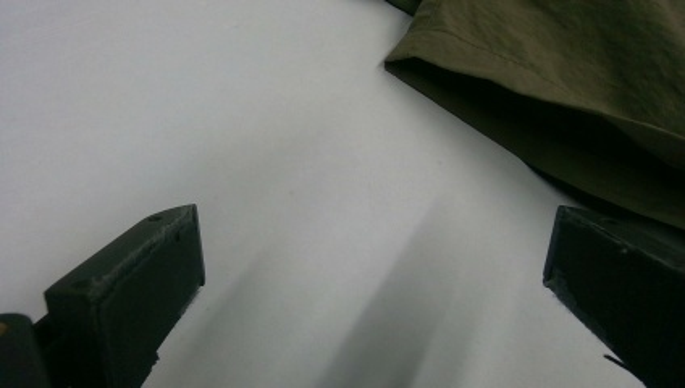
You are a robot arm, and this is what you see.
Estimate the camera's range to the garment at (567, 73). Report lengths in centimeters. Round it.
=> 20cm.
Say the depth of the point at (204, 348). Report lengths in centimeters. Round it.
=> 11cm.
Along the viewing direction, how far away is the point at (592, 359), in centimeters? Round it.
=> 14cm.
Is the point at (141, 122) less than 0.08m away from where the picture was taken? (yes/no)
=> No.
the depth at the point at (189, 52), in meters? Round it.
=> 0.17m.
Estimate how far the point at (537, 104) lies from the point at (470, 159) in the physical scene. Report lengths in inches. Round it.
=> 2in.
